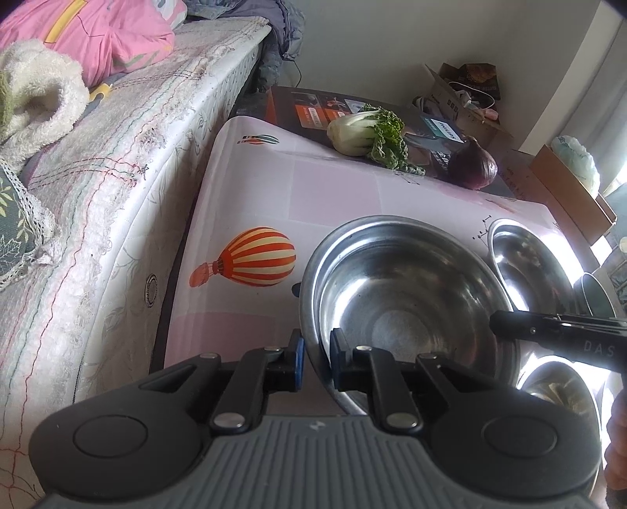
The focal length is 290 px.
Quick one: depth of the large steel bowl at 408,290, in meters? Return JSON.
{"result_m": 0.208}

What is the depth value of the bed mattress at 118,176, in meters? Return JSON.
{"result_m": 0.205}

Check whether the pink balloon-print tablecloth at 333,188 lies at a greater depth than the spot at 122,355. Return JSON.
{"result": true}

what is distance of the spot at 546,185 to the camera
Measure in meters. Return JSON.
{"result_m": 0.771}

